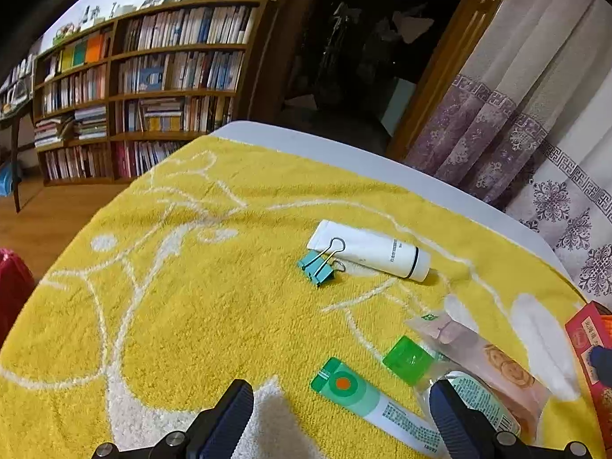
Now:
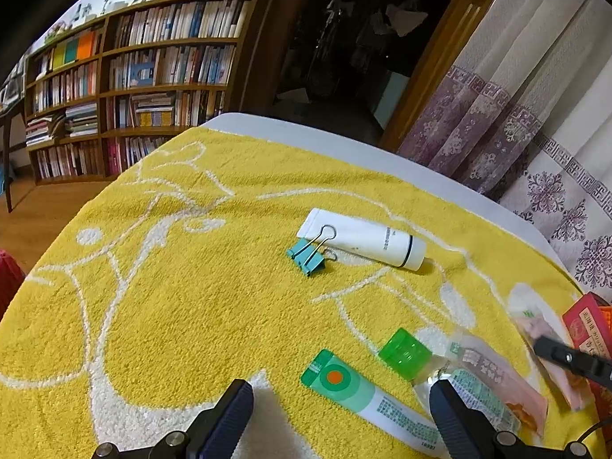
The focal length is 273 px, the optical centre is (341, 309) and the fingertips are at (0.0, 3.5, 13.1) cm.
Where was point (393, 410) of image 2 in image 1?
[397, 415]
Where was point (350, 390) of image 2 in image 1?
[357, 396]
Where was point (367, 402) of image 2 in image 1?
[373, 407]
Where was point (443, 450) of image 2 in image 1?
[444, 452]
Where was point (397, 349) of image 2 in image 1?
[400, 356]
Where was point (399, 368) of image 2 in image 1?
[403, 375]
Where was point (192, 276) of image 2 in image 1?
[206, 285]
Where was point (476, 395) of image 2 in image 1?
[477, 399]
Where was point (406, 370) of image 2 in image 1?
[410, 376]
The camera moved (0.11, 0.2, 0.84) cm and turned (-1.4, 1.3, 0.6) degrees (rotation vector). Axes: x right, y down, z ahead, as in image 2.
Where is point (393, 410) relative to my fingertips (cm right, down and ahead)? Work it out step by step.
Same point in image 1: (397, 415)
Lens distortion: small
Corrected for the turn = (397, 415) rotated by (1.4, -1.3, -0.6) degrees = (391, 406)
Parallax in y = 406 - 410 = -4 px, too small to triangulate
Depth: about 13.2 cm
Right of the camera: about 2.7 cm
Down from the camera: about 5.2 cm
From the fingertips = (right, down, depth) - fingertips = (2.7, 5.2, 13.2) - (0.0, 3.5, 13.1) = (2.7, 1.7, 0.1) cm
Between the fingers? maybe
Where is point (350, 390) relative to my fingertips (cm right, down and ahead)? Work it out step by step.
Same point in image 1: (357, 396)
Lens distortion: small
Corrected for the turn = (357, 396) rotated by (1.4, -1.3, -0.6) degrees = (352, 388)
Parallax in x = 352 - 350 = 2 px, too small to triangulate
Depth: about 13.2 cm
Right of the camera: about 0.5 cm
Down from the camera: about 4.1 cm
From the fingertips = (right, down, depth) - fingertips = (0.5, 4.1, 13.2) - (0.0, 3.5, 13.1) = (0.5, 0.6, 0.1) cm
Between the fingers? yes
